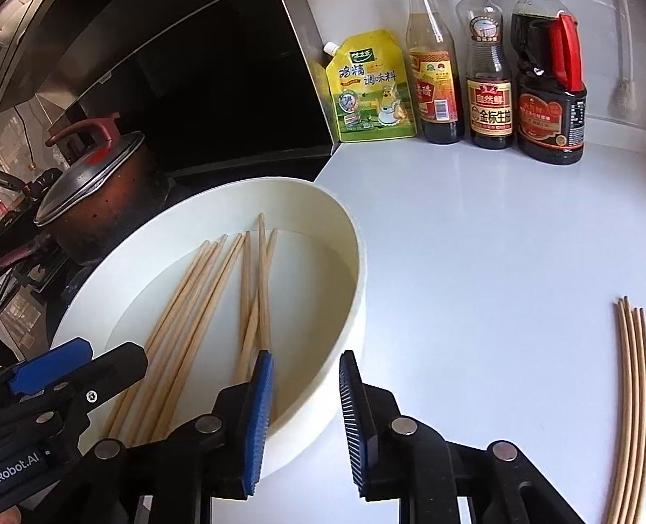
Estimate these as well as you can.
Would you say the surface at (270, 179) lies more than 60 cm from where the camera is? no
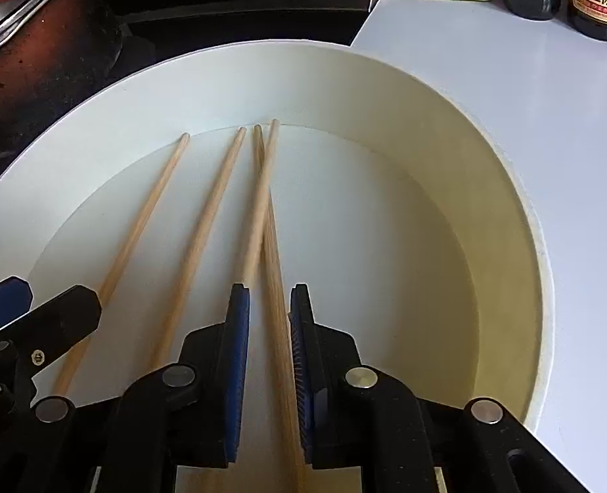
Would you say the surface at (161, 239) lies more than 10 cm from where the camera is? yes
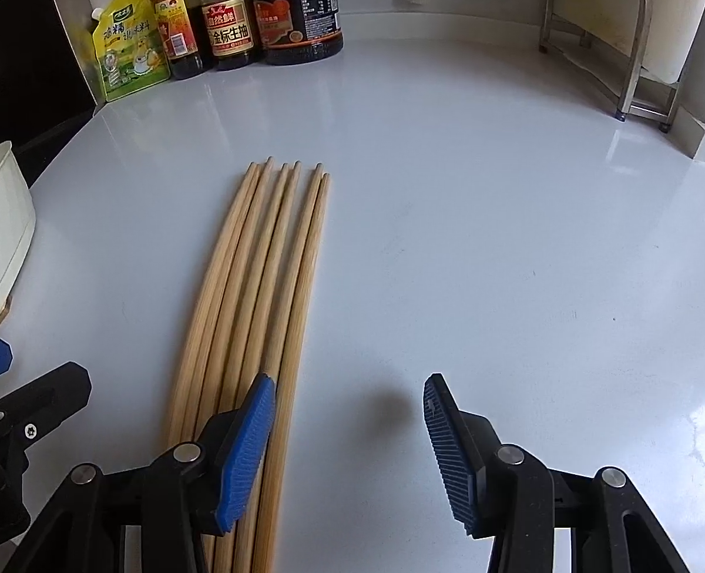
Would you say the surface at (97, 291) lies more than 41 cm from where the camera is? no
